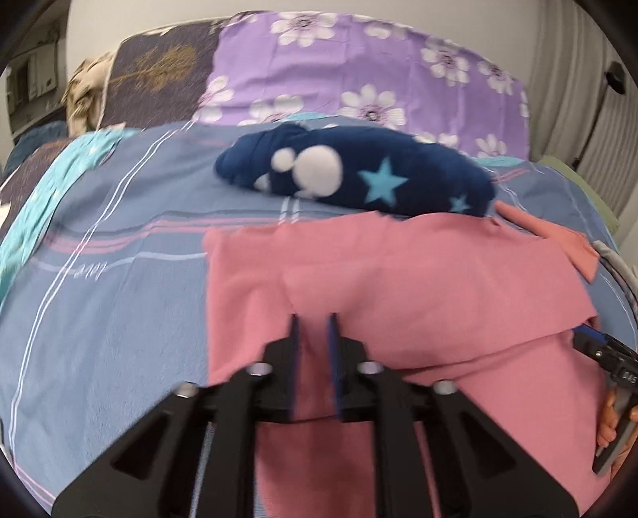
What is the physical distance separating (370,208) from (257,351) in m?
0.217

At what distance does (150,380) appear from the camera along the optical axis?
0.394ft

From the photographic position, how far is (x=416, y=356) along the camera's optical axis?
0.447 ft

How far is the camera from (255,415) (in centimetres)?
6.3

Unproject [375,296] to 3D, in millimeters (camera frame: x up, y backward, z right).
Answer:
(-24, -156, 39)

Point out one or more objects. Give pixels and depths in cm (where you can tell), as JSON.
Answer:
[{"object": "folded salmon cloth", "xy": [574, 243]}, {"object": "pink garment", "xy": [399, 279], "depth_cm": 17.1}]

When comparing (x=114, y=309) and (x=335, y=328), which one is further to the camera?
(x=114, y=309)

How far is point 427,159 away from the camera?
0.243 meters

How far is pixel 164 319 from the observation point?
0.154m

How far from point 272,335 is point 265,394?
0.066m

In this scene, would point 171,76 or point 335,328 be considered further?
point 171,76

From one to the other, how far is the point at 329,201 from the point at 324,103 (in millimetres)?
600

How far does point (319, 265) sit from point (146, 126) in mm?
919

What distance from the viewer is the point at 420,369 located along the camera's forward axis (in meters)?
0.136

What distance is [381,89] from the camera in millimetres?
702

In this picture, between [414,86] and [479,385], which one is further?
[414,86]

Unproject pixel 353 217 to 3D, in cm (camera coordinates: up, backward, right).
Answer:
(4.4, -25.0, 3.8)

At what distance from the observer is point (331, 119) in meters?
0.559
